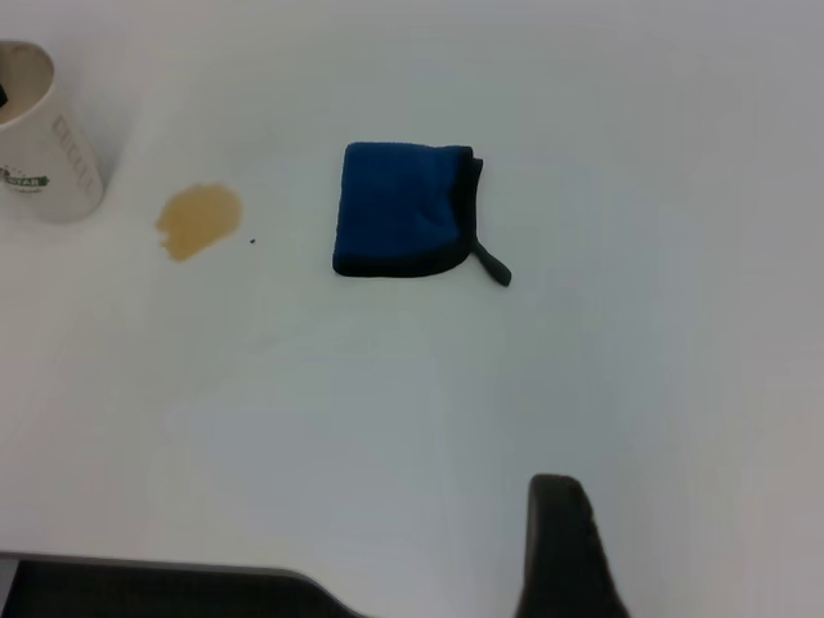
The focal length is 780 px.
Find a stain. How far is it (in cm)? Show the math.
Pixel: (201, 219)
Opposite edges: (162, 236), (238, 194)
Size in the image = √((238 - 162)² + (236 - 194)²) = 87 px
Actual size ≈ 6.6 cm
Distance = focal length · actual size / size in the image = 780 · 6.6 / 87 = 59.2 cm
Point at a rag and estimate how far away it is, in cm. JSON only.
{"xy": [401, 207], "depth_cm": 59.7}
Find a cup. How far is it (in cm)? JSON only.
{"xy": [45, 168], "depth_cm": 55.2}
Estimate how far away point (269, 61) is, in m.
0.699
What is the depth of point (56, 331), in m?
0.560
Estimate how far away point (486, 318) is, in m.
0.550
